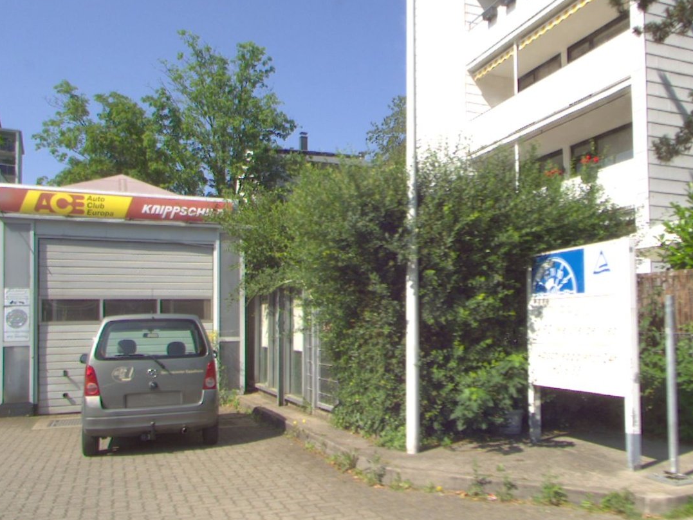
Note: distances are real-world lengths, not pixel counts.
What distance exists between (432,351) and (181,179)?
99.0ft

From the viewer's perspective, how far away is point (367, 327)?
22.6ft

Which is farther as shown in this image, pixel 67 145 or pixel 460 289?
pixel 67 145

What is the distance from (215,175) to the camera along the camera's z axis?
133 feet

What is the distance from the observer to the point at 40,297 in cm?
1155

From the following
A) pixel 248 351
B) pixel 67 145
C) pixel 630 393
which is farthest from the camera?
pixel 67 145

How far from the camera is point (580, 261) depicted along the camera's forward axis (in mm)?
5741

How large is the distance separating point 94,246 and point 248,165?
27.0 metres

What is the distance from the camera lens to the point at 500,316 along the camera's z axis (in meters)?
6.63

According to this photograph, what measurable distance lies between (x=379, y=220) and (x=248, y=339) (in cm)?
826

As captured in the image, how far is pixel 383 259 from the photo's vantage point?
6332 mm

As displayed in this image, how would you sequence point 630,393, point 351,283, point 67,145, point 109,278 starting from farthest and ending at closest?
point 67,145
point 109,278
point 351,283
point 630,393

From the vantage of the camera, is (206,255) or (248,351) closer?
(206,255)

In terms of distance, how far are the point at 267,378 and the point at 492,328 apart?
6585 mm

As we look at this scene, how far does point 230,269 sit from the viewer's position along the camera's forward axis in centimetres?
1209

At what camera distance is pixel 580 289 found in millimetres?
5739

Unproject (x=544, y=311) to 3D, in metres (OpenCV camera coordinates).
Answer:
(2.01, 0.51, 6.26)

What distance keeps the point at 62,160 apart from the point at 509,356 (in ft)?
116

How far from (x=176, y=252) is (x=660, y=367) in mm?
8910

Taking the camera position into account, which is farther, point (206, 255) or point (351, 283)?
point (206, 255)

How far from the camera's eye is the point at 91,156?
41.7 m

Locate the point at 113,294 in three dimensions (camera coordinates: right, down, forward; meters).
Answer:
(-4.24, 0.62, 11.94)

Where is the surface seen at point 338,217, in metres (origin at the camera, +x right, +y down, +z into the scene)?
(-0.07, -0.42, 6.51)
